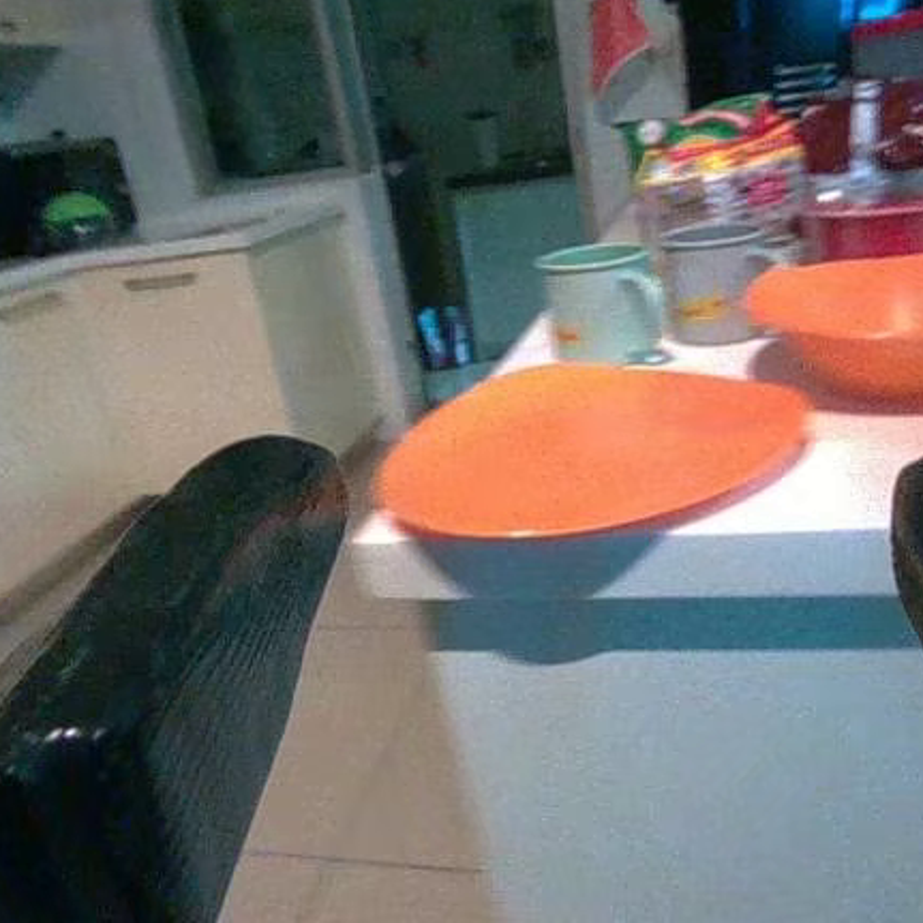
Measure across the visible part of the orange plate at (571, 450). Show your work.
True size ≈ 22.8 cm
Endpoints: (390, 450), (806, 450)
Size in pixels = 806 - 390 = 416 px
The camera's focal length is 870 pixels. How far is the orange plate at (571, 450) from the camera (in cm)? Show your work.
Depth = focal length * true size / size in pixels = 870 * 22.8 / 416 = 47.7 cm
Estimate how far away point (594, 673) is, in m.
0.444
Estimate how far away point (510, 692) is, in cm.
46.1
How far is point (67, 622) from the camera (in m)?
0.064
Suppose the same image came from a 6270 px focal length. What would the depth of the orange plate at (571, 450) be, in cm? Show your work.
Depth = focal length * true size / size in pixels = 6270 * 22.8 / 416 = 343.6 cm
